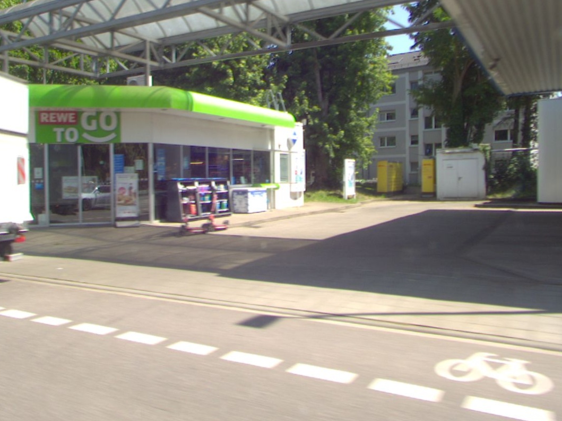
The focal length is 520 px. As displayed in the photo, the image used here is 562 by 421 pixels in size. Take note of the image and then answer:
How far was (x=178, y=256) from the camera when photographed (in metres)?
10.3

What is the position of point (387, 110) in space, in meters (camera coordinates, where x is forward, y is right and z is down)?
(58.55, 11.52, -10.64)

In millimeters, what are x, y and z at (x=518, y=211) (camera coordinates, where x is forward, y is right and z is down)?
(22882, 9802, 11)

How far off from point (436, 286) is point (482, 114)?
1126 inches

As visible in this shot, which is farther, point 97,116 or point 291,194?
point 291,194

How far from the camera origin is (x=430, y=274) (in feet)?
27.6

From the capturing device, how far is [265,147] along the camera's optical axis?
72.1 feet

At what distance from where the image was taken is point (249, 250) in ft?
36.7

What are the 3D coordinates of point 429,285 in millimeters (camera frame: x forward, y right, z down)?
(7749, 2089, 1024)

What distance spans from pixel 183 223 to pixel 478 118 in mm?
24035

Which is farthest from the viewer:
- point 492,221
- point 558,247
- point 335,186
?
point 335,186

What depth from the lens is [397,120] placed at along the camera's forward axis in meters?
57.9

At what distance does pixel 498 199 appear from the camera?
1148 inches

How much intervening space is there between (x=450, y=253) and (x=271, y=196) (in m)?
12.8

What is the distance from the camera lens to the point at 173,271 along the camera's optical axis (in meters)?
8.97

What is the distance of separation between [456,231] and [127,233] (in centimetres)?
893

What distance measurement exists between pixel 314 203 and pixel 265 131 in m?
5.91

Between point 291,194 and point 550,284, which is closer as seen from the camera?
point 550,284

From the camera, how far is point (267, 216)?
18.9 metres

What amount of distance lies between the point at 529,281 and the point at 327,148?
21403mm

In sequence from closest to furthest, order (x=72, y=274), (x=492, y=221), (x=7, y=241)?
1. (x=7, y=241)
2. (x=72, y=274)
3. (x=492, y=221)

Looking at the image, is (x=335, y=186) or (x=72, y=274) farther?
(x=335, y=186)

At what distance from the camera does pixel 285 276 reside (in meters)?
8.39
